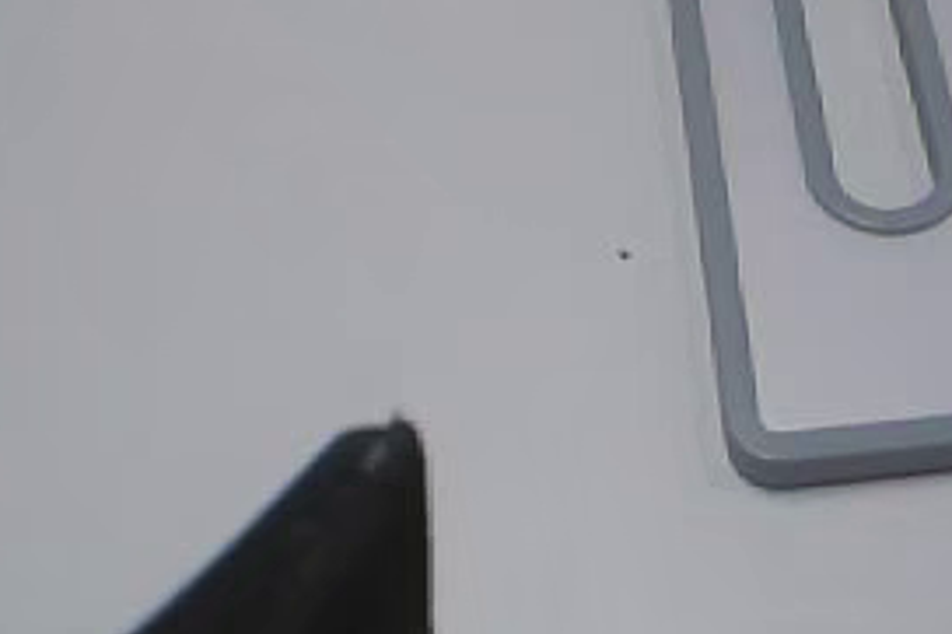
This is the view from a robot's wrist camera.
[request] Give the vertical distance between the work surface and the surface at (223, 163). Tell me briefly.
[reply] It's 0 mm up.
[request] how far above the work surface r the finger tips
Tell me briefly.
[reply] The tips are 225 mm up.
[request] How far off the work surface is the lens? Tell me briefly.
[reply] It's 337 mm up.
